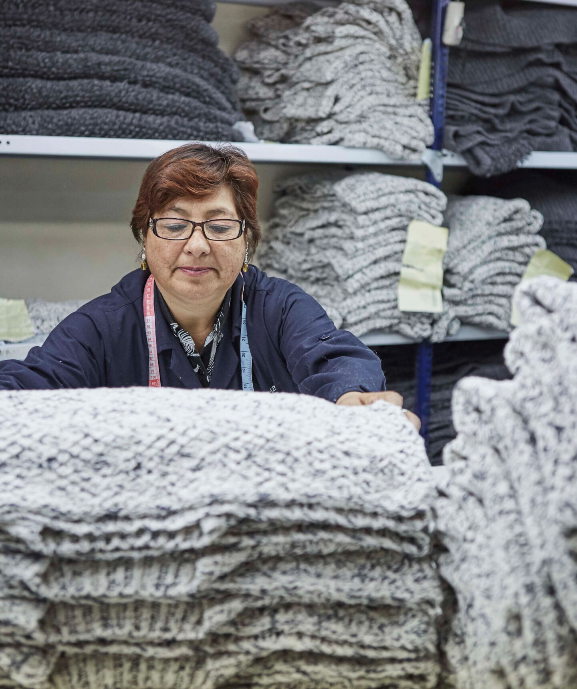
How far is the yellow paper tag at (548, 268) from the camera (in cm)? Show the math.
Edge pixels: (569, 264), (511, 322)
Actual size ≈ 20.7 cm
Size in pixels = √((569 - 511)² + (322 - 264)²) = 82 px
Focal length ≈ 670 px
Distance from the camera = focal length · actual size / size in pixels = 670 · 20.7 / 82 = 169.1 cm
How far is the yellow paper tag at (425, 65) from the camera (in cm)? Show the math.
Edge pixels: (426, 38), (423, 100)
Actual size ≈ 14.3 cm
Size in pixels = √((426 - 423)² + (100 - 38)²) = 62 px
Distance from the camera = focal length · actual size / size in pixels = 670 · 14.3 / 62 = 154.5 cm
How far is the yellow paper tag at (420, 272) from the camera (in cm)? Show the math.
Edge pixels: (426, 222), (419, 312)
Actual size ≈ 21.1 cm
Size in pixels = √((426 - 419)² + (312 - 222)²) = 90 px
Distance from the camera = focal length · actual size / size in pixels = 670 · 21.1 / 90 = 157.1 cm
